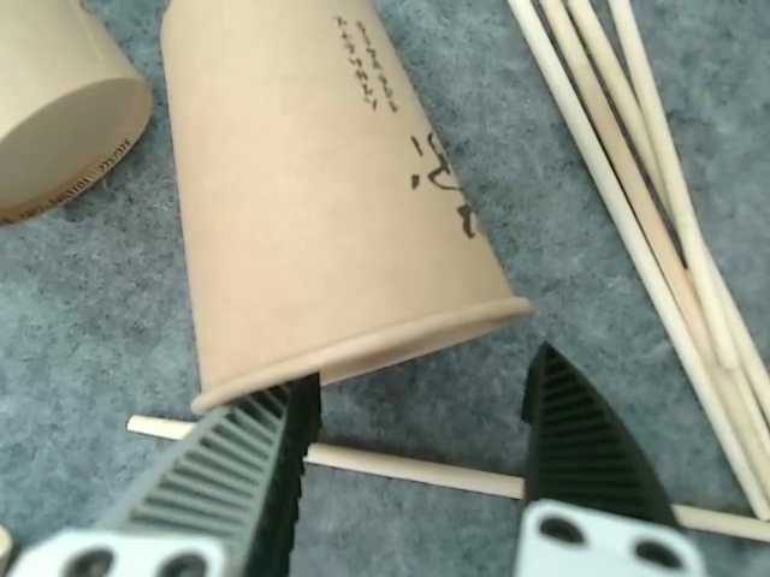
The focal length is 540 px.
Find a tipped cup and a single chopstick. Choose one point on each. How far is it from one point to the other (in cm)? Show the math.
Tipped cup: at (314, 204), depth ≈ 9.7 cm
Single chopstick: at (409, 473), depth ≈ 16.0 cm
Difference in the image plane ≈ 7.2 cm
Depth difference = 16.0 − 9.7 = 6.3 cm
Distance = √(difference in the image plane² + depth difference²) = √(7.2² + 6.3²) = 9.6 cm
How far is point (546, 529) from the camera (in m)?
0.077
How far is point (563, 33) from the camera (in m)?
0.169
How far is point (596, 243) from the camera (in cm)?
16.9
